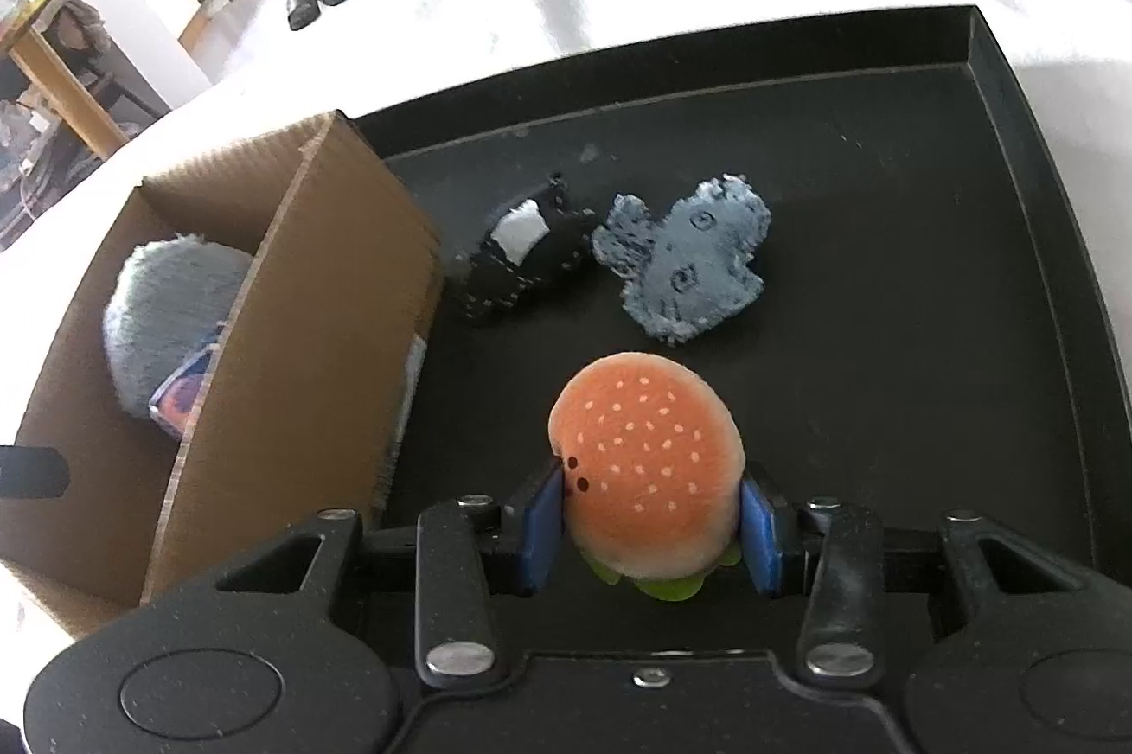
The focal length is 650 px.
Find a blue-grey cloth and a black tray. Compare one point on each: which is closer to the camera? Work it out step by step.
Blue-grey cloth: pixel (685, 265), depth ≈ 21.9 cm
Black tray: pixel (920, 361), depth ≈ 19.6 cm
Compare the depths: 19.6 < 21.9
Answer: black tray
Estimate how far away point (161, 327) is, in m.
0.20
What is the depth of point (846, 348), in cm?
20.6
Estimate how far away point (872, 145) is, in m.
0.25
